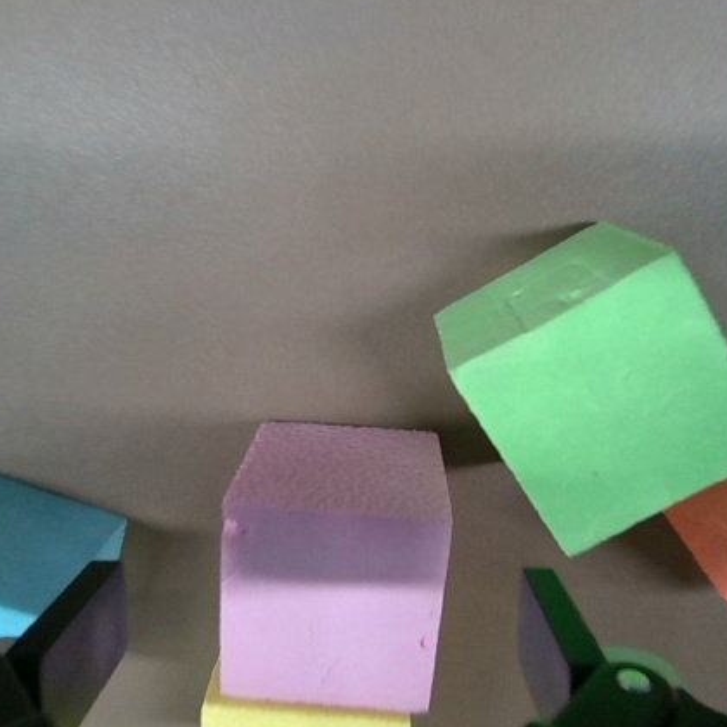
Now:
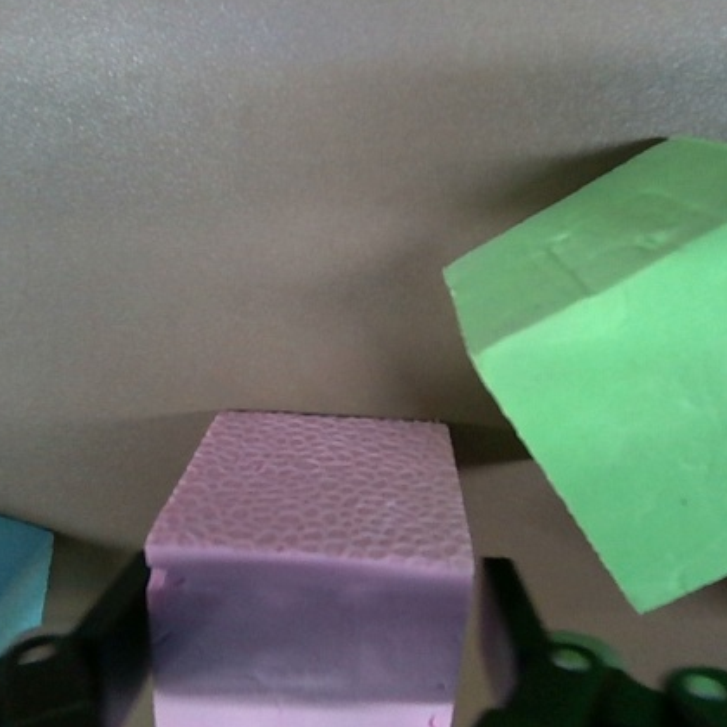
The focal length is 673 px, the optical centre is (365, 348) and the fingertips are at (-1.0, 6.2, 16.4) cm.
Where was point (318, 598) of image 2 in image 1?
[344, 542]
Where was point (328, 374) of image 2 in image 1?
[346, 394]
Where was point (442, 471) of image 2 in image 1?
[432, 463]
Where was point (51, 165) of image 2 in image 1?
[144, 232]
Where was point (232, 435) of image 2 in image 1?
[275, 437]
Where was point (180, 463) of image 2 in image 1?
[232, 460]
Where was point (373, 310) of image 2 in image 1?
[381, 345]
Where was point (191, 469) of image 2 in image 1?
[248, 458]
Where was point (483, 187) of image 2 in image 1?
[464, 256]
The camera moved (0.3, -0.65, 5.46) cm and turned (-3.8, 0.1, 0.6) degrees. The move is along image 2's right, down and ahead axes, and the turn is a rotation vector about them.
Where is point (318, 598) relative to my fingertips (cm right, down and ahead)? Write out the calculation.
Same point in image 1: (344, 542)
Lens distortion: small
With the camera's turn undone = (344, 542) rotated by (3.8, -0.1, -0.6) degrees = (345, 495)
Disparity in y = 495 - 598 = -103 px
Pixels from centre = 495 - 348 = 147 px
Depth = (focal length * move down - pixels from centre * move ahead) / disparity = (673 * (-0.65) - 147 * 5.46) / (-103) = (-437.45 - 802.62) / (-103) = -1240.07 / (-103) = 12.0 cm
Right of the camera = (x - centre x) * depth / focal length = (318 - 365) * 12.0 / 673 = -0.8 cm
Down from the camera = (y - centre y) * depth / focal length = (598 - 348) * 12.0 / 673 = 4.5 cm
Offset = (right, down, depth) - fingertips = (-0.8, 4.5, 12.0) - (-1.0, 6.2, 16.4) = (0.2, -1.7, -4.4) cm
Would closing now pinch that exact spot? no
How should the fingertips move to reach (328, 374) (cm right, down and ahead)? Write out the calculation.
Same point in image 1: (346, 394)
Lens distortion: small
With the camera's turn undone = (346, 394) rotated by (3.8, -0.1, -0.6) degrees = (345, 349)
Disparity in y = 349 - 374 = -25 px
Pixels from centre = 349 - 348 = 1 px
Depth = (focal length * move down - pixels from centre * move ahead) / disparity = (673 * (-0.65) - 1 * 5.46) / (-25) = (-437.45 - 5.46) / (-25) = -442.91 / (-25) = 17.7 cm
Right of the camera = (x - centre x) * depth / focal length = (328 - 365) * 17.7 / 673 = -1.0 cm
Down from the camera = (y - centre y) * depth / focal length = (374 - 348) * 17.7 / 673 = 0.7 cm
Offset = (right, down, depth) - fingertips = (-1.0, 0.7, 17.7) - (-1.0, 6.2, 16.4) = (0.0, -5.5, 1.3) cm
Would closing now pinch that exact spot? no
